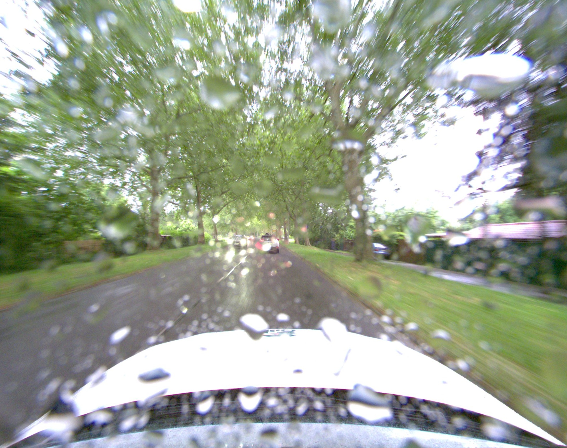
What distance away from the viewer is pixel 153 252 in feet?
58.7

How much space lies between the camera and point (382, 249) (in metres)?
22.5

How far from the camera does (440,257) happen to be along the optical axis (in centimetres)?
1663

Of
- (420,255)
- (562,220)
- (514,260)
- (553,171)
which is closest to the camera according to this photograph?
(553,171)

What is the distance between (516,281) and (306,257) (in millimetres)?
9188

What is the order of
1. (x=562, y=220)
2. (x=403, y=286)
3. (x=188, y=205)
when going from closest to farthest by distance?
(x=403, y=286) < (x=562, y=220) < (x=188, y=205)

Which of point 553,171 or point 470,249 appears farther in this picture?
point 470,249

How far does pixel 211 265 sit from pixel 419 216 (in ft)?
75.5

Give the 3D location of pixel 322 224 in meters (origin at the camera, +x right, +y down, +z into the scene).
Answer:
(6.12, 0.14, 41.41)

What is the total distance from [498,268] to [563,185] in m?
6.07

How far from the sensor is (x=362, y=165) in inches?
322

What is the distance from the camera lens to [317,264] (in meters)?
11.6

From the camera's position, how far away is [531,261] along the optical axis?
10912 millimetres

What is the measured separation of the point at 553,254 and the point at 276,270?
10.6 meters

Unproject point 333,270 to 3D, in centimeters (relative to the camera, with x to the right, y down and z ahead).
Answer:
(182, 172, 952)

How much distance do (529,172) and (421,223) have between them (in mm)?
20749

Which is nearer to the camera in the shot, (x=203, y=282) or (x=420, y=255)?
(x=203, y=282)

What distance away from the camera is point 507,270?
1194cm

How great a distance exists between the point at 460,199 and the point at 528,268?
504 cm

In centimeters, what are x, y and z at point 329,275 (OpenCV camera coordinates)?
(155, 179, 886)

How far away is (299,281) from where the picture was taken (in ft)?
26.1

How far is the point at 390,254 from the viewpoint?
22.5 m

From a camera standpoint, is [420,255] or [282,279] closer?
[282,279]
